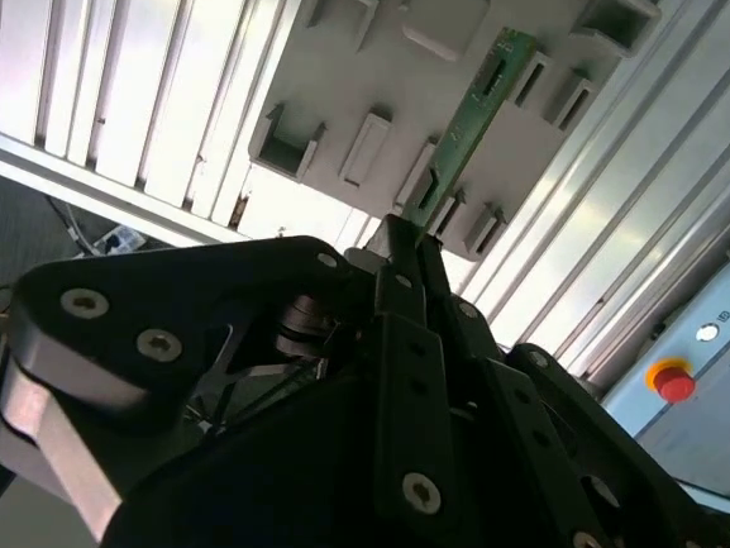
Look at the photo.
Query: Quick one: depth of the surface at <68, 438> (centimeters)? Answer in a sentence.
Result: The surface at <68, 438> appears at a camera distance of 7 cm.
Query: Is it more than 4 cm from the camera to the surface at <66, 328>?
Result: yes
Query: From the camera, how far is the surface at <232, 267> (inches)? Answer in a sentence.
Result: Along the camera's viewing axis, the surface at <232, 267> is 4 in out.
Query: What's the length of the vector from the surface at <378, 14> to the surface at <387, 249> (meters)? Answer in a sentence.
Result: The distance separating the surface at <378, 14> and the surface at <387, 249> is roughly 0.25 m.
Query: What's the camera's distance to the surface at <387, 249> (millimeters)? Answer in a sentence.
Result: The surface at <387, 249> lies at roughly 144 mm from the camera.
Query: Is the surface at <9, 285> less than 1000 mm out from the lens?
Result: no
